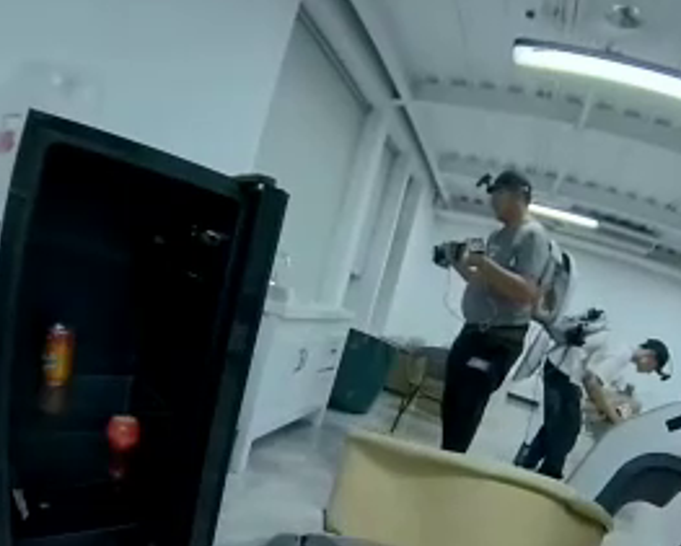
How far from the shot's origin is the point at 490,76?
113.41 inches

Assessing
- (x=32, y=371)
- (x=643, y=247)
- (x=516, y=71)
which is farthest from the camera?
(x=643, y=247)

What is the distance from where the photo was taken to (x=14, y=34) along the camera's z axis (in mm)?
793

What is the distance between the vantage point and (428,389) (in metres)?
3.02

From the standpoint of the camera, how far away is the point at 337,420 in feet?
7.91

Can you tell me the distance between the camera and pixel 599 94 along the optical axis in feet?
8.40

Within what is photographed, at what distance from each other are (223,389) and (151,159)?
1.248ft

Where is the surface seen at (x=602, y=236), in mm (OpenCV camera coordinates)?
(3066, -513, 4309)

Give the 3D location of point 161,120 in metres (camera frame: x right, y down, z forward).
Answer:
(-0.640, -0.586, 1.349)

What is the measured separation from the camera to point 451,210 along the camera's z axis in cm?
494.9

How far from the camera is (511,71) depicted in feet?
8.93

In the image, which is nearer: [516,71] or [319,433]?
[319,433]

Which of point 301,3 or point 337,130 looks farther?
point 337,130

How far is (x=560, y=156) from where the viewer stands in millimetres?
3546

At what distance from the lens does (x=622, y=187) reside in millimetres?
3613

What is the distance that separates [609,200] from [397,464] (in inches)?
183.67

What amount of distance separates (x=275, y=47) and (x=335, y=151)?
45.57 inches

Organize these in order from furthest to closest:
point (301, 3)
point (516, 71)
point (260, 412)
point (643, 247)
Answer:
point (643, 247), point (516, 71), point (301, 3), point (260, 412)

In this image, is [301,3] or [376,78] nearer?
[301,3]

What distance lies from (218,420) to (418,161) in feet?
13.17

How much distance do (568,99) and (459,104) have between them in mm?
830

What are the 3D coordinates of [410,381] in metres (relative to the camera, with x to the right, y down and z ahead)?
(0.568, 0.849, 3.016)

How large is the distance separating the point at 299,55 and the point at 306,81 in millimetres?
182
